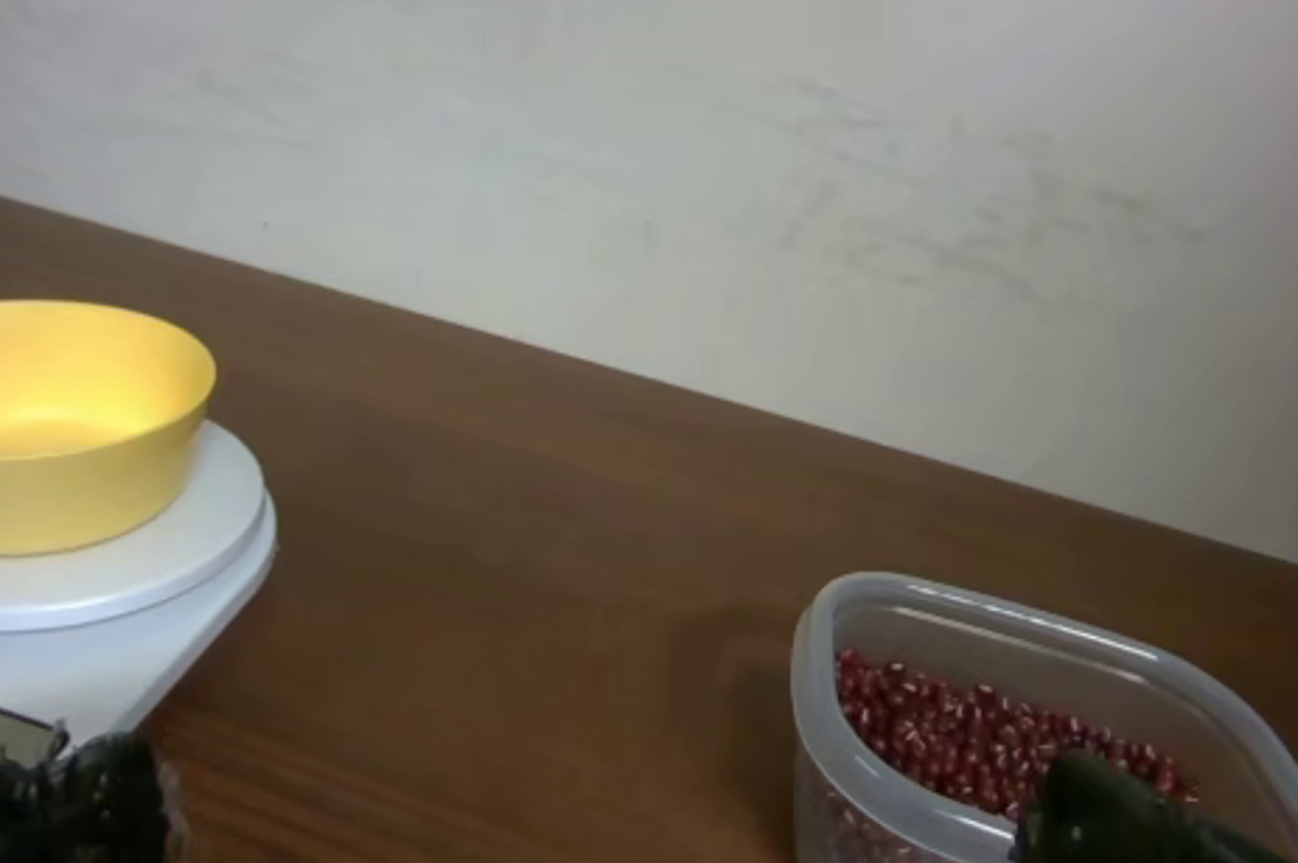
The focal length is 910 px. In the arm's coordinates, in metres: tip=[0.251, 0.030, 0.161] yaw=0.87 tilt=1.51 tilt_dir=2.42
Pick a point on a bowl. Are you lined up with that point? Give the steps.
Bowl: pixel (7, 413)
Where the gripper would land if lowered straight down: below the picture
Gap right in the picture ≈ -0.214 m
Gap up in the picture ≈ 0.250 m
Picture right, in the arm's axes = (cos(yaw), sin(yaw)) = (cos(0.87), sin(0.87)) = (0.645, 0.764)
Picture up, in the arm's axes = (-sin(yaw), cos(yaw)) = (-0.764, 0.645)
Move = gap right · picture right + gap up · picture up = -0.214 · (0.645, 0.764) + 0.250 · (-0.764, 0.645) = (-0.329, -0.002) m
Target = tip + move = (0.251, 0.030) + (-0.329, -0.002) = (-0.078, 0.028) m
Length of the move = √((-0.329)² + (-0.002)²) = 0.329 m
Lined up (within 0.02 m)? 0.329 ≥ 0.02, so no
